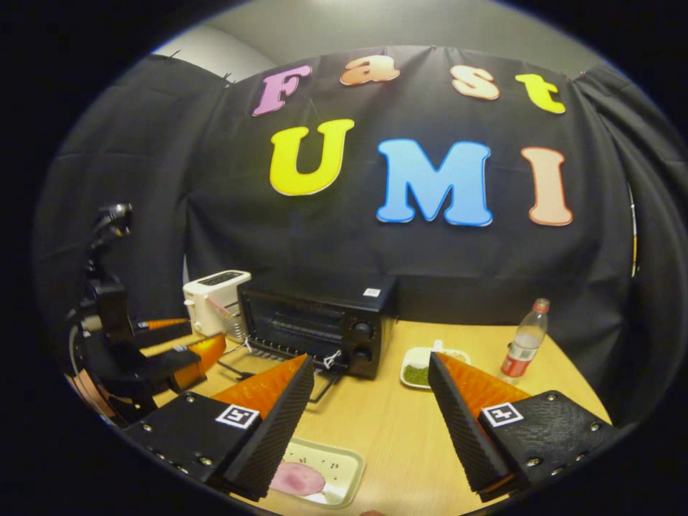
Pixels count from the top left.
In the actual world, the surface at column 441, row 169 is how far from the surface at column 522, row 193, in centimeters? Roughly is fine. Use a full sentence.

In the real scene, the surface at column 441, row 169 and the surface at column 522, row 193 are separated by 27 centimeters, point to point.

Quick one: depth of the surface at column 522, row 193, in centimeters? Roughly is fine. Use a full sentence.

From the lens, the surface at column 522, row 193 is about 51 centimeters away.

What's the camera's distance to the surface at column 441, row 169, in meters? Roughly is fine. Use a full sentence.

The camera is separated from the surface at column 441, row 169 by 0.58 meters.

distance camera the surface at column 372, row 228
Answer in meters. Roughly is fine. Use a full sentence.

The surface at column 372, row 228 lies at roughly 0.68 meters from the camera.

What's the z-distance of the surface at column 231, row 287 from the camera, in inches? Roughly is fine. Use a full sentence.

The depth of the surface at column 231, row 287 is 24 inches.

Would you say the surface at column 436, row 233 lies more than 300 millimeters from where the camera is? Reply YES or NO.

YES.

